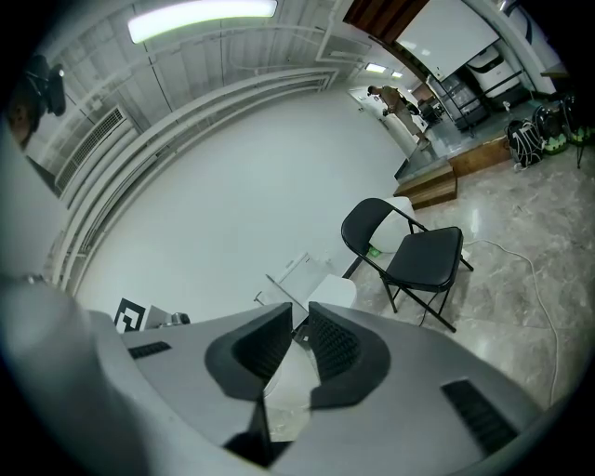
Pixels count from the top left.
Which is nearer in depth, the spot at (222, 183) or the spot at (315, 128)?
the spot at (222, 183)
I'd like to know the distance between the spot at (209, 239) and the spot at (314, 227). Answer in meters.
1.18 metres
depth of the spot at (314, 227)
Answer in meters.
1.65 metres
